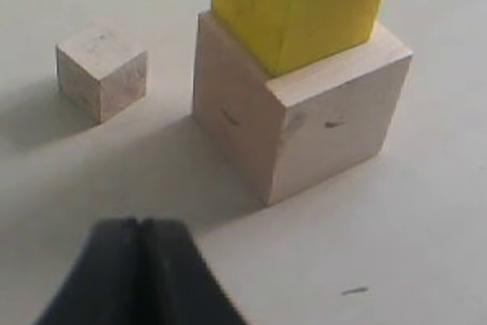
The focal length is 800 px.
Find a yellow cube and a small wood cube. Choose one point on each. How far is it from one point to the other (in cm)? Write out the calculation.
Yellow cube: pixel (294, 20), depth ~ 36.7 cm
Small wood cube: pixel (103, 70), depth ~ 45.4 cm
Difference in the image plane ~ 9.5 cm
Depth difference = 45.4 - 36.7 = 8.7 cm
Straight-line distance = sqrt(difference in the image plane**2 + depth difference**2) = sqrt(9.5**2 + 8.7**2) = 12.9 cm
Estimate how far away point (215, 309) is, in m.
0.09
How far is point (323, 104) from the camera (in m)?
0.39
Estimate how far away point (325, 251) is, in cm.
41.5
